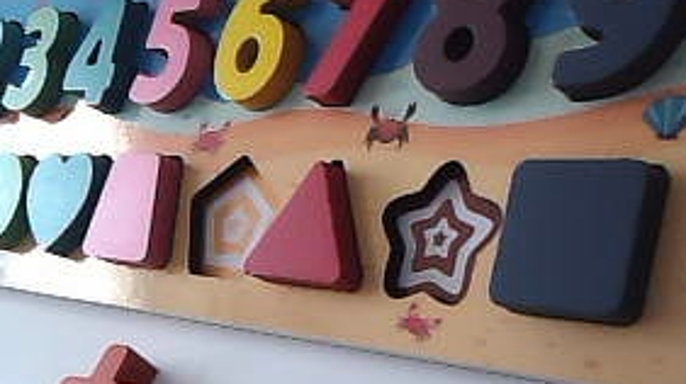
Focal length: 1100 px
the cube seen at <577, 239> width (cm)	3.2
